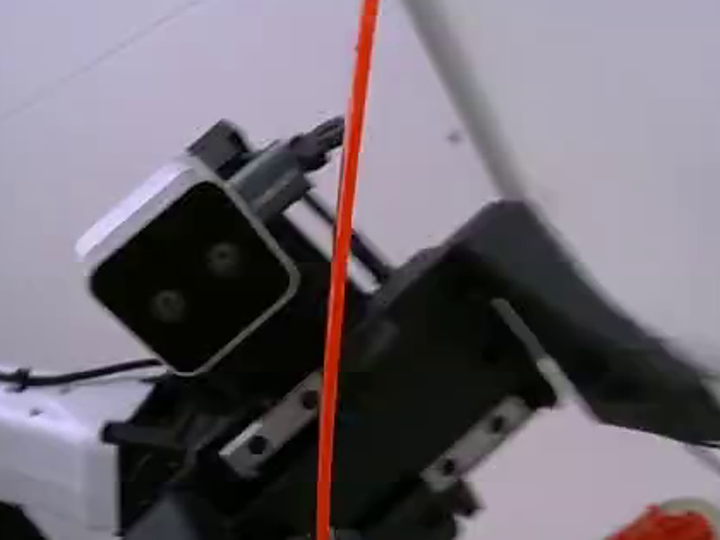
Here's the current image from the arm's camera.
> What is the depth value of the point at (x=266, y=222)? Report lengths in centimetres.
Seen from the camera, the point at (x=266, y=222) lies at a depth of 17.5 centimetres.
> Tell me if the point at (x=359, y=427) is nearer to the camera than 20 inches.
Yes.
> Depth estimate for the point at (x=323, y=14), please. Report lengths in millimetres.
In camera coordinates, the point at (x=323, y=14) has a depth of 851 millimetres.
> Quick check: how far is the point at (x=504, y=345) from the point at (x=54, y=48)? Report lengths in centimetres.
A string stretched from the point at (x=504, y=345) to the point at (x=54, y=48) would measure 76.1 centimetres.
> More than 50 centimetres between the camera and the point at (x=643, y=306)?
Yes.
